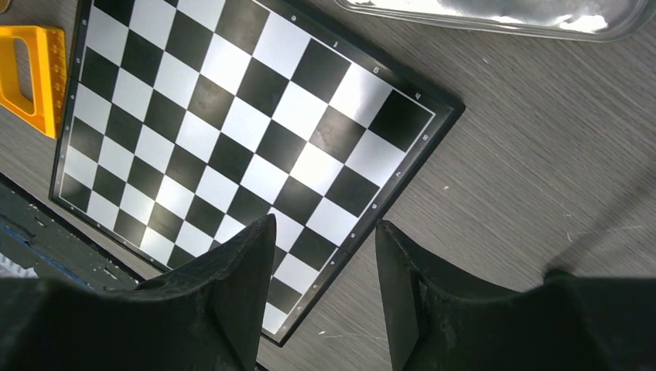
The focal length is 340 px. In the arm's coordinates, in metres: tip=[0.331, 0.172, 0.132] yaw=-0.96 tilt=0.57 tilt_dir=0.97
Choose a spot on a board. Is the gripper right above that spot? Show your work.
Board: pixel (242, 119)
Going straight down, the gripper lands at: (357, 162)
Offset right in the picture: about -0.088 m
Offset up in the picture: about 0.028 m
Picture right, in the arm's axes = (cos(yaw), sin(yaw)) = (cos(-0.96), sin(-0.96)) = (0.574, -0.819)
Picture up, in the arm's axes = (-sin(yaw), cos(yaw)) = (0.819, 0.574)
Move = offset right * picture right + offset up * picture up = -0.088 * (0.574, -0.819) + 0.028 * (0.819, 0.574) = (-0.028, 0.088) m
Goal = tip + move = (0.331, 0.172) + (-0.028, 0.088) = (0.303, 0.260) m
Distance to move = sqrt((-0.028)^2 + 0.088^2) = 0.092 m
Lined up (within 0.02 m)? 0.092 >= 0.02, so no
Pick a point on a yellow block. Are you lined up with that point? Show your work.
Yellow block: pixel (39, 111)
Going straight down, the gripper lands at: (357, 162)
Offset right in the picture: about -0.288 m
Offset up in the picture: about 0.026 m
Picture right, in the arm's axes = (cos(yaw), sin(yaw)) = (cos(-0.96), sin(-0.96)) = (0.574, -0.819)
Picture up, in the arm's axes = (-sin(yaw), cos(yaw)) = (0.819, 0.574)
Move = offset right * picture right + offset up * picture up = -0.288 * (0.574, -0.819) + 0.026 * (0.819, 0.574) = (-0.144, 0.251) m
Goal = tip + move = (0.331, 0.172) + (-0.144, 0.251) = (0.187, 0.423) m
Distance to move = sqrt((-0.144)^2 + 0.251^2) = 0.289 m
Lined up (within 0.02 m)? 0.289 >= 0.02, so no
